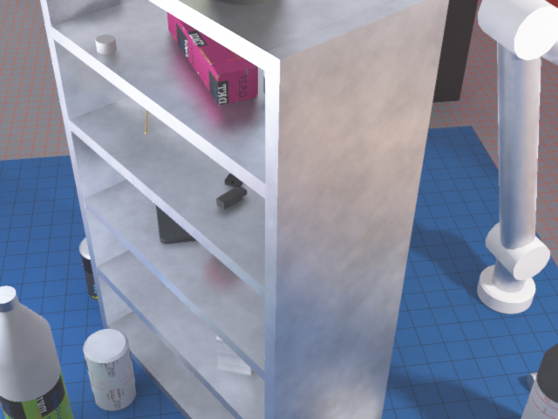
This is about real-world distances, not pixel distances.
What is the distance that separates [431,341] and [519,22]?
576 millimetres

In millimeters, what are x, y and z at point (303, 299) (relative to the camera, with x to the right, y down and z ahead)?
(27, 98, 840)

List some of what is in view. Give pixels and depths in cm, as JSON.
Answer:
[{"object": "plug", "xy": [231, 197], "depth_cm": 90.9}, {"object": "box", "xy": [215, 64], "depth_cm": 82.1}]

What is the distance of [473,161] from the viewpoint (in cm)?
172.4

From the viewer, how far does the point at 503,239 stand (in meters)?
1.299

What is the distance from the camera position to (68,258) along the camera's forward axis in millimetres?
1464

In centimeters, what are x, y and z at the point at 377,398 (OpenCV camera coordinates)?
(14.2, 27.1, 111.5)

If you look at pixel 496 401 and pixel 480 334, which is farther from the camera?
pixel 480 334

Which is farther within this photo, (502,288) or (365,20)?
(502,288)

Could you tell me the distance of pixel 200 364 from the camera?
3.542 feet

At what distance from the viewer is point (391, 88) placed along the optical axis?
29.55 inches

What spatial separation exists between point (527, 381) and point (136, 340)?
641mm

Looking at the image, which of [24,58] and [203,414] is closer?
[203,414]

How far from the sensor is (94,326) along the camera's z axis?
1.336m

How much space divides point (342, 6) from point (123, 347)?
2.132 feet

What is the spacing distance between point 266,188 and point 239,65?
16.6 cm

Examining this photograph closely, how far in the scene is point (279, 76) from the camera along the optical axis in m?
0.637

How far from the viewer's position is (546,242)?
9.180 ft
